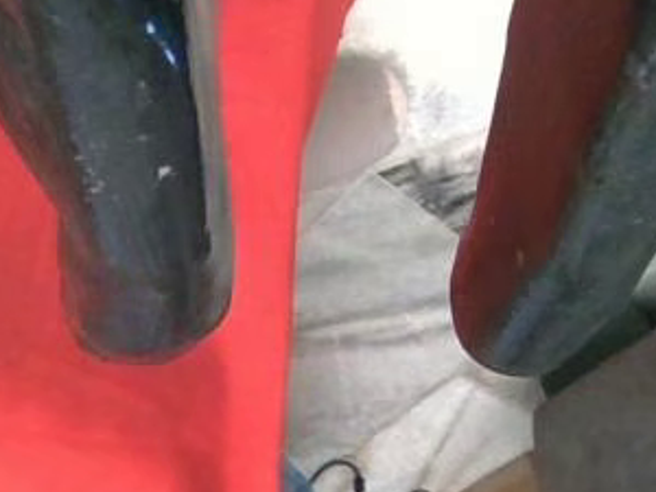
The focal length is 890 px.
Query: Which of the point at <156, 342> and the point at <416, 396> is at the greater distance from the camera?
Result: the point at <416, 396>
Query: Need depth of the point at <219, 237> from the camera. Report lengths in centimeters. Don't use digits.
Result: eight centimetres
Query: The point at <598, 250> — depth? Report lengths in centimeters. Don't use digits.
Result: eight centimetres
